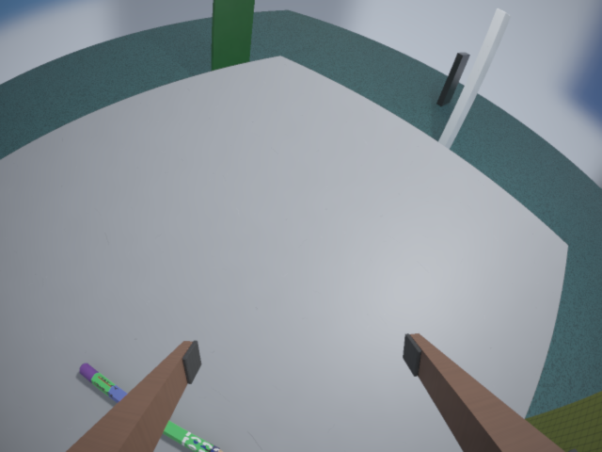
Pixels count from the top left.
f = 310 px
1. How far apart are the pencil at pixel [171, 427] and the surface at [342, 363] in real space, point to point?
A: 0.060 m
B: 0.115 m
B
2. Which is farther from the spot the photo was taken from, the pencil at pixel [171, 427] or the surface at [316, 125]?
A: the surface at [316, 125]
B: the pencil at pixel [171, 427]
A
3. Give me the range from the camera to the surface at [437, 177].
A: 0.341 m
B: 0.680 m
A
